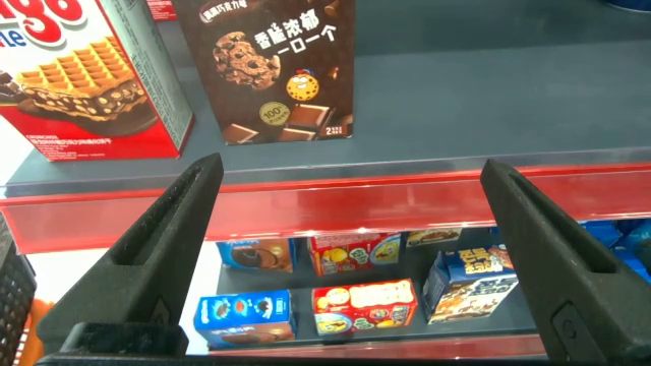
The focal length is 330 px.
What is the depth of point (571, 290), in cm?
8.0
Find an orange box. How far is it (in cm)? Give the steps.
Pixel: (364, 306)
Edges: (314, 312), (416, 301)
Apparent span = √((416 - 314)² + (312 - 301)²) = 103 px
Physical span ≈ 13.9 cm
Distance = focal length · physical span / apparent span = 330 · 13.9 / 103 = 44.5 cm
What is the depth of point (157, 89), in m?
0.20
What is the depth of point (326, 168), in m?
0.21
